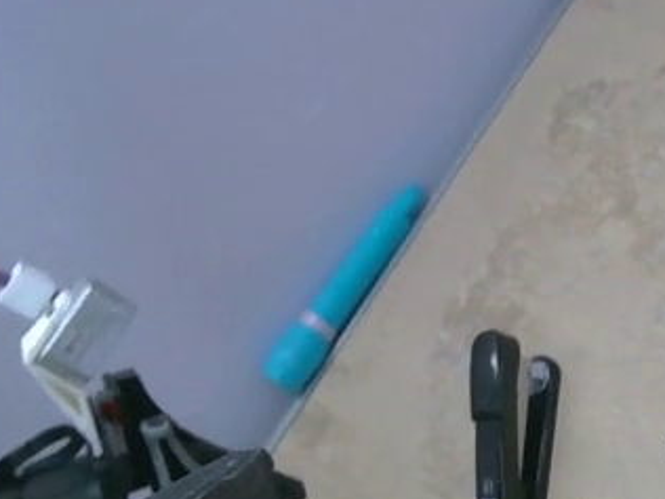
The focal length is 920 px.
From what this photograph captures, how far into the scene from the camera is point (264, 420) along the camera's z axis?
0.89 metres

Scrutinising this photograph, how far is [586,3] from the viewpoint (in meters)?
0.89

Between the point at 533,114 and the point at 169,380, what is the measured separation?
0.41m

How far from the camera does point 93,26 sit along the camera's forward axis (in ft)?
2.55

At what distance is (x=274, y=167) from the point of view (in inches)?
33.90

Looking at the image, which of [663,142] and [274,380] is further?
[274,380]

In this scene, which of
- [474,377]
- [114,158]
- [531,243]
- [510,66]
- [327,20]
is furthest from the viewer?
[510,66]

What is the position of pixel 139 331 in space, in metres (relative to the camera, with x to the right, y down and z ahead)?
(-0.158, 0.072, 0.830)

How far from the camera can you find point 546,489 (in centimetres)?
59.2

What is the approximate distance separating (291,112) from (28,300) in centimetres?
44.7

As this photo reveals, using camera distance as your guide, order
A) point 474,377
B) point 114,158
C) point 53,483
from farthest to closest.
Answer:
point 114,158, point 474,377, point 53,483

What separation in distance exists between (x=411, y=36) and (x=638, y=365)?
0.43 m

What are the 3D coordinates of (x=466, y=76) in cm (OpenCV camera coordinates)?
(13.7, -17.3, 94.0)

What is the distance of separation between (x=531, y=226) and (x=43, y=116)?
1.260 ft

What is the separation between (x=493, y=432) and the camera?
23.03 inches

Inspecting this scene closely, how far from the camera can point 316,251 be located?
0.89 m

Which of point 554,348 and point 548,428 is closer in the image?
point 548,428

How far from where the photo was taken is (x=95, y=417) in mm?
444

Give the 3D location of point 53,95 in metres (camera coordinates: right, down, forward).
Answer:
(-0.203, -0.112, 0.771)

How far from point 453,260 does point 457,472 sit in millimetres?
212

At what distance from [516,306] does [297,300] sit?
24.9cm

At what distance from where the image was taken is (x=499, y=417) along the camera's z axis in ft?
1.92

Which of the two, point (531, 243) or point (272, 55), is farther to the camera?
point (272, 55)
